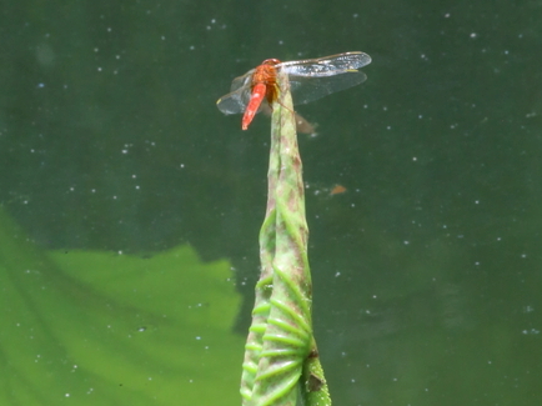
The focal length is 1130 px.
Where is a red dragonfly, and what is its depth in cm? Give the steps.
Position in the image: (300, 83)
Edge pixels: (219, 103), (369, 61)
Apparent span = √((369 - 219)² + (103 - 61)²) = 156 px
Actual span ≈ 6.2 cm
Depth = focal length · actual span / apparent span = 1130 · 6.2 / 156 = 44.9 cm
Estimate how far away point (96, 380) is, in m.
0.657
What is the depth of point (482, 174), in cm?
66.3
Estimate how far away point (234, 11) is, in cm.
64.4
